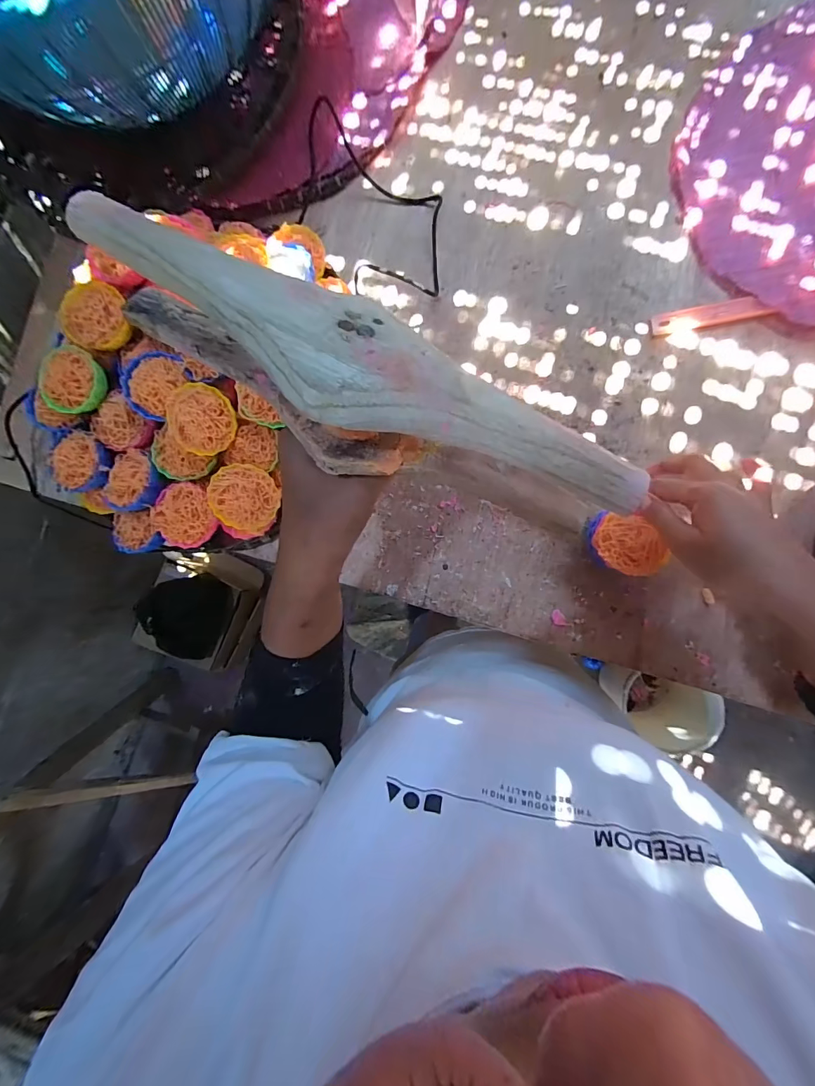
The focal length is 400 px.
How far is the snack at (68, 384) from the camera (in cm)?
37.9
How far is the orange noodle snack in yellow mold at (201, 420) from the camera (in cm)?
36.5
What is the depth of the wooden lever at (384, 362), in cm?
17.3
